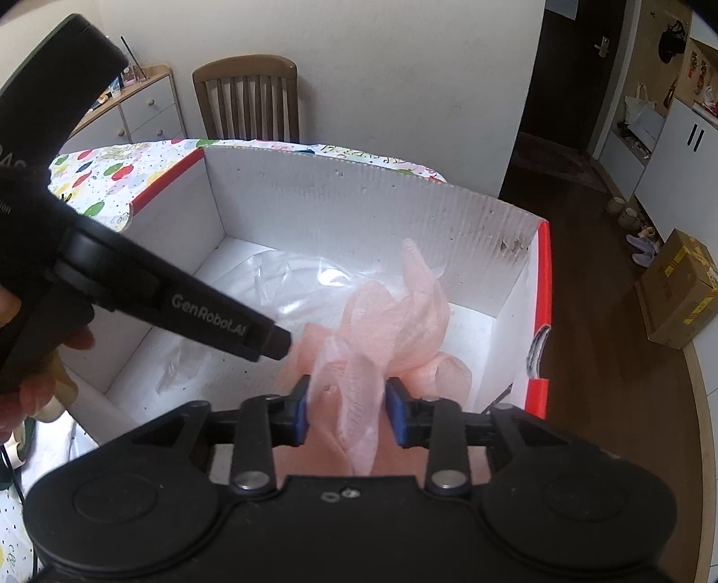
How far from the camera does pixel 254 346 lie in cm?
13.2

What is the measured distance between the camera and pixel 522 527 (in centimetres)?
4.0

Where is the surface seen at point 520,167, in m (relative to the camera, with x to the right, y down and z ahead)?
(1.128, -0.928, 1.893)

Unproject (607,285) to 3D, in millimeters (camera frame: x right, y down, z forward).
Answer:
(1260, -100, 1294)

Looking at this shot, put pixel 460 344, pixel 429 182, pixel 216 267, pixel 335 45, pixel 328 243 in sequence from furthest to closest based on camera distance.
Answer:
pixel 335 45 > pixel 216 267 > pixel 328 243 > pixel 460 344 > pixel 429 182

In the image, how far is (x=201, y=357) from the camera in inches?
9.53

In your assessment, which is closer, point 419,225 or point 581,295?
point 419,225

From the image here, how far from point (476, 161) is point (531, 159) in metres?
1.322

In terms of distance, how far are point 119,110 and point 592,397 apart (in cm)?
194.0

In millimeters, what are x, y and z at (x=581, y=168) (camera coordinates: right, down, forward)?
(1777, -1065, 1980)

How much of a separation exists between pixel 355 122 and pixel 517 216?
104.0 centimetres

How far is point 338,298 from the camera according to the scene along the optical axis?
0.887 feet

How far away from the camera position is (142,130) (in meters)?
0.905

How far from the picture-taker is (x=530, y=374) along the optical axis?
0.433ft

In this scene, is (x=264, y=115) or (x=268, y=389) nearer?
(x=268, y=389)

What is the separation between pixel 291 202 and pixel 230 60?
1044 millimetres

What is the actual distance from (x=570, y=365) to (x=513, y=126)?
2.911 ft

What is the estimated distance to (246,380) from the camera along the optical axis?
233mm

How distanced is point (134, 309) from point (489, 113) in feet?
3.797

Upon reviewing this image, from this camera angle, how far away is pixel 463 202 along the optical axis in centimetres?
20.2

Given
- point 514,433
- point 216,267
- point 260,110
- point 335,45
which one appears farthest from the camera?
point 260,110

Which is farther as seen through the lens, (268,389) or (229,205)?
(229,205)

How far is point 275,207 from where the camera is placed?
10.57 inches
